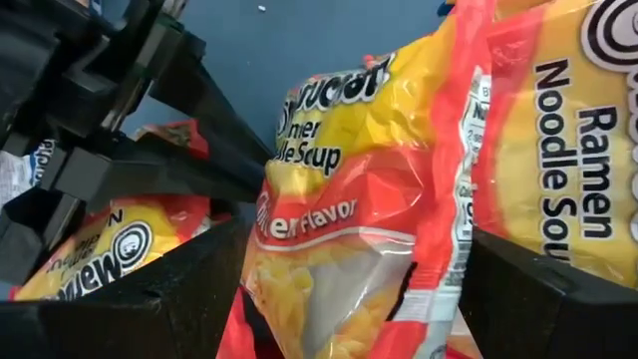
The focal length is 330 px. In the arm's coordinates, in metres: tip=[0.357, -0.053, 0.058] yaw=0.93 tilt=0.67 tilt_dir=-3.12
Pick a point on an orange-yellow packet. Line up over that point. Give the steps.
Orange-yellow packet: at (343, 219)
Spot straight below the gripper: (349, 234)
Gap right in the picture ≈ 0.003 m
Gap up in the picture ≈ 0.005 m
Picture right, in the arm's axes = (cos(yaw), sin(yaw)) = (cos(0.93), sin(0.93)) = (0.598, 0.802)
Picture up, in the arm's axes = (-sin(yaw), cos(yaw)) = (-0.802, 0.598)
Move = gap right × picture right + gap up × picture up = 0.003 × (0.598, 0.802) + 0.005 × (-0.802, 0.598) = (-0.002, 0.005) m
Target = tip + move = (0.357, -0.053) + (-0.002, 0.005) = (0.355, -0.048) m
Length of the move = √((-0.002)² + 0.005²) = 0.005 m
Lined up before the move (within 0.02 m)? 0.005 < 0.02, so yes
